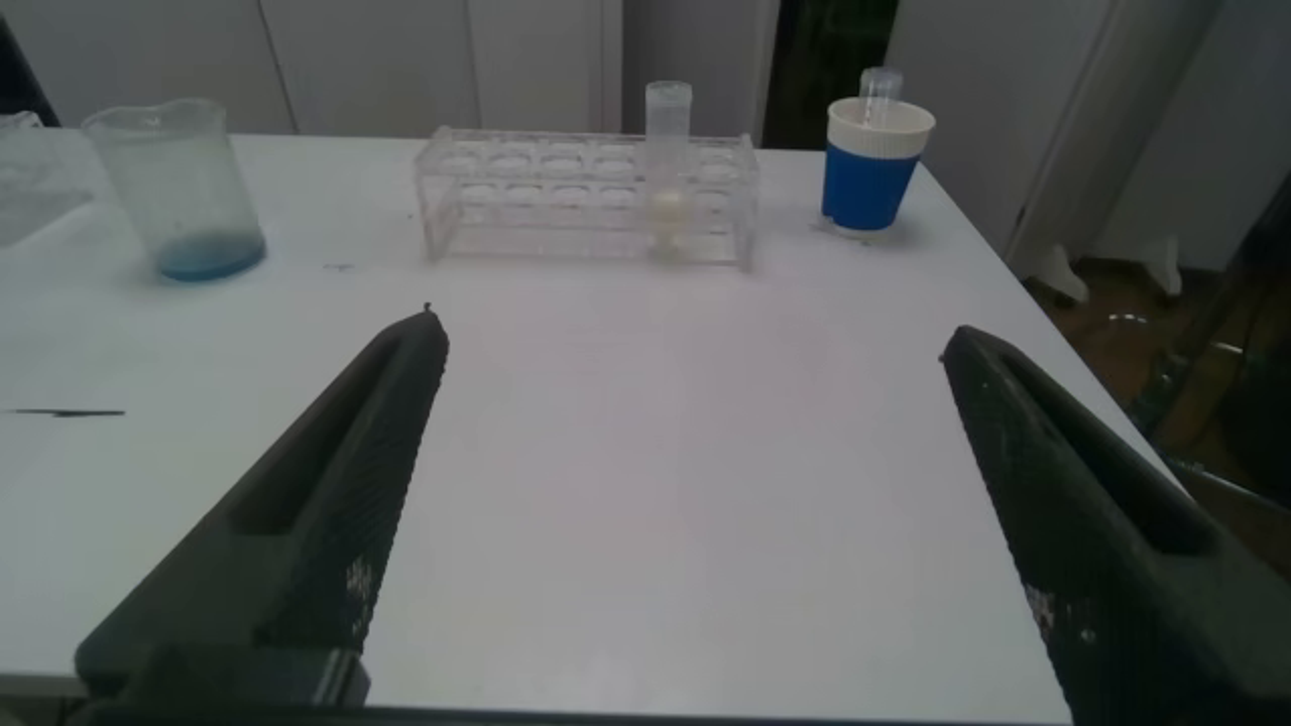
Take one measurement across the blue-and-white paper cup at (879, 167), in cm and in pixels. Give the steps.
Real size ≈ 6.4 cm
Opposite edges: (826, 163), (913, 171)
Size in pixels = sqrt((913 - 826)^2 + (171 - 163)^2) = 87 px
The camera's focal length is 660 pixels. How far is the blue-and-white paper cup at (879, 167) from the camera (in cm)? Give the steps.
Depth = focal length * real size / size in pixels = 660 * 6.4 / 87 = 48.6 cm
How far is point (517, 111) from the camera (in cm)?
125.5
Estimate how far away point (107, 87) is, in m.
1.265
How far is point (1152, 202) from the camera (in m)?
1.723
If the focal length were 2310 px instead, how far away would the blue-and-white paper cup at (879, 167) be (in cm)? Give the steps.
Depth = focal length * real size / size in pixels = 2310 * 6.4 / 87 = 169.9 cm
